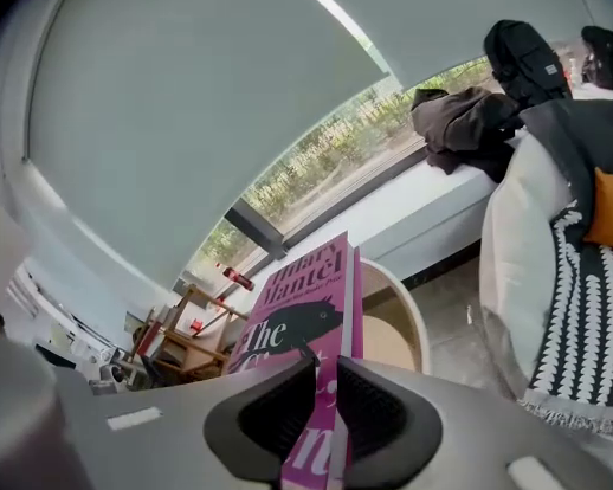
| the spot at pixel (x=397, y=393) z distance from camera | 51 mm |
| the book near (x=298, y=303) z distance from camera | 156 mm |
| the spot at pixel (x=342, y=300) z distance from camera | 132 mm |
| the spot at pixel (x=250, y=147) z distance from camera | 618 mm |
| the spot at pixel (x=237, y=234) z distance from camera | 1092 mm |
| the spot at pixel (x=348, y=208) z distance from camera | 826 mm |
